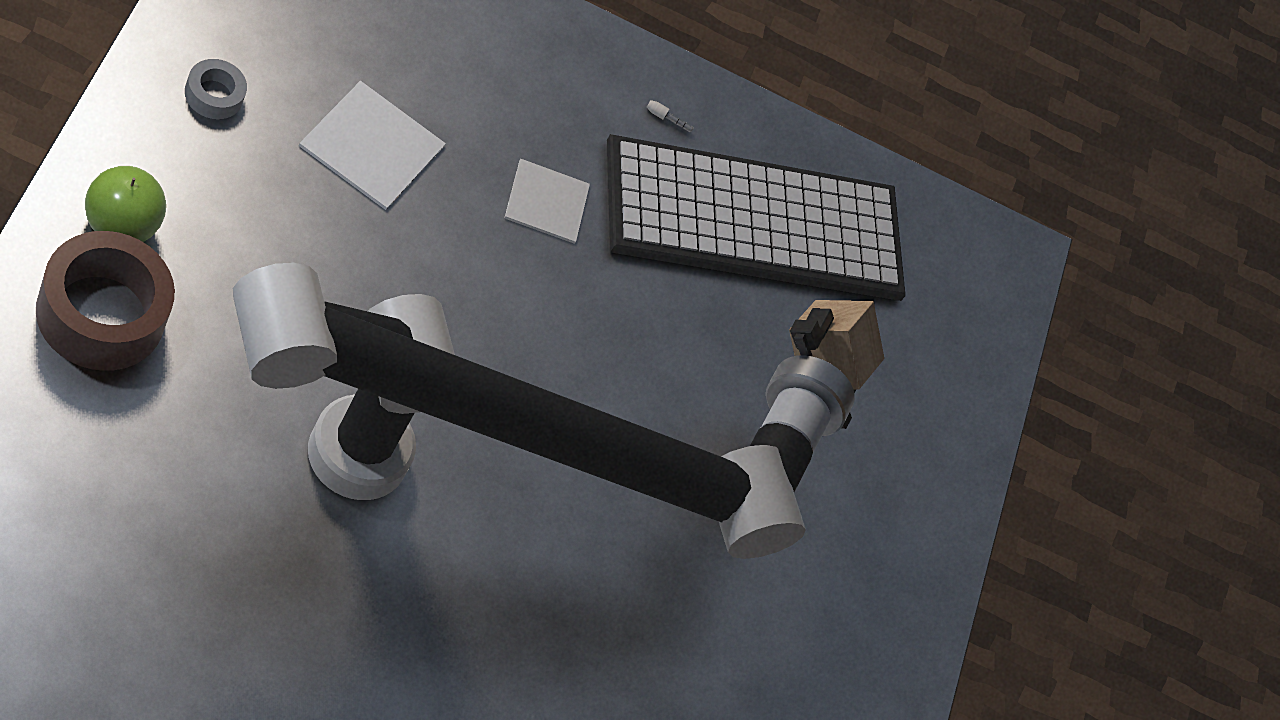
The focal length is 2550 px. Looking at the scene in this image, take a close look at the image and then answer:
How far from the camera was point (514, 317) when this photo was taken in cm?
232.6

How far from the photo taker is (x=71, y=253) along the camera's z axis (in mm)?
2146

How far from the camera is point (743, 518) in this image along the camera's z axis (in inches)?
82.65

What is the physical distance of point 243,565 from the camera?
2.11 m

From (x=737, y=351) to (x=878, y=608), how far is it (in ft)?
0.92

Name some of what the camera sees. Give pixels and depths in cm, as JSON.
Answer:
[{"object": "keyboard", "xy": [753, 218], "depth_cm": 245.8}, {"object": "tile", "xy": [372, 145], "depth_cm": 236.3}]

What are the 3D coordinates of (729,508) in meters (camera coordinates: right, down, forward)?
(0.074, 0.123, 2.102)

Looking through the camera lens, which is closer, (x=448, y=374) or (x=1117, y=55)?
(x=448, y=374)

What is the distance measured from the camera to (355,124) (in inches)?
93.23

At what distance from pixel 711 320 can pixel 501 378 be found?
42.6 cm

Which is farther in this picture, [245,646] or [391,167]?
[391,167]

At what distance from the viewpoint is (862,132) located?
12.096 feet

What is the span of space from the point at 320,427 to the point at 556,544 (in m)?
0.23

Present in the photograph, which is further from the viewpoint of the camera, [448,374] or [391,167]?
[391,167]

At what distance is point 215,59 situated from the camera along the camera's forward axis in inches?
91.84

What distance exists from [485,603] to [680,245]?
435 mm

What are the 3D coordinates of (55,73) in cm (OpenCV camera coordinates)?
(-75.0, -36.7, 326.5)

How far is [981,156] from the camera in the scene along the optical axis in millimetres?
3743
